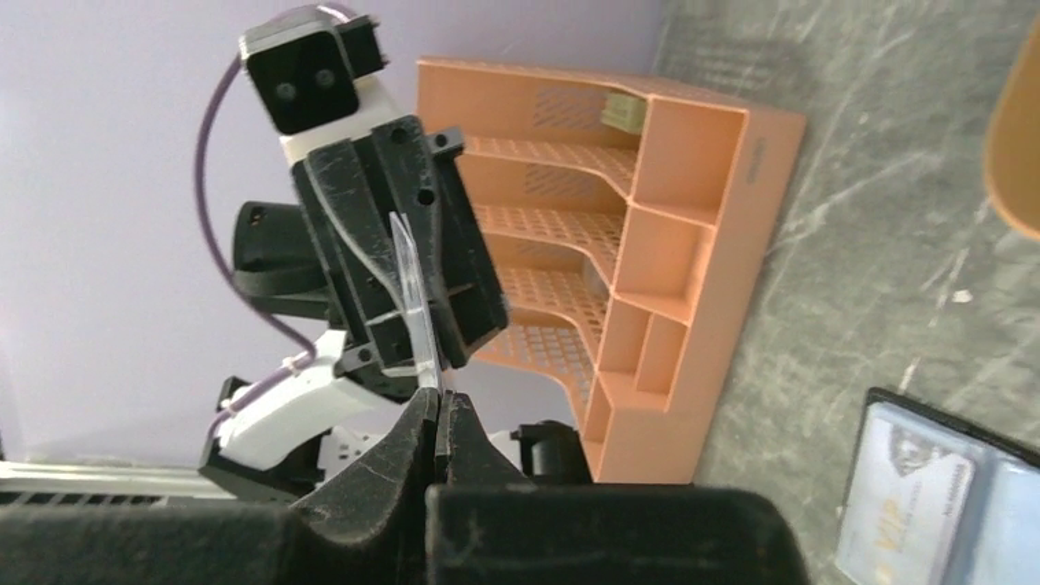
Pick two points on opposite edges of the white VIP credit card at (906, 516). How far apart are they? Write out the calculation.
True span ≈ 5.6 cm
Opposite edges: (846, 499), (955, 531)
Apparent span = √((955 − 846)² + (531 − 499)²) = 114 px
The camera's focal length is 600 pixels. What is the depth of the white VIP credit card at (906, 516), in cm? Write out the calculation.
Distance from the camera = focal length × true span / apparent span = 600 × 5.6 / 114 = 29.5 cm
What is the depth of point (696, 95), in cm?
46.3
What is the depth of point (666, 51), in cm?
66.3
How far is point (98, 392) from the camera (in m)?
0.88
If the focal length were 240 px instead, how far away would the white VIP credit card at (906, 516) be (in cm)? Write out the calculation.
Distance from the camera = focal length × true span / apparent span = 240 × 5.6 / 114 = 11.8 cm
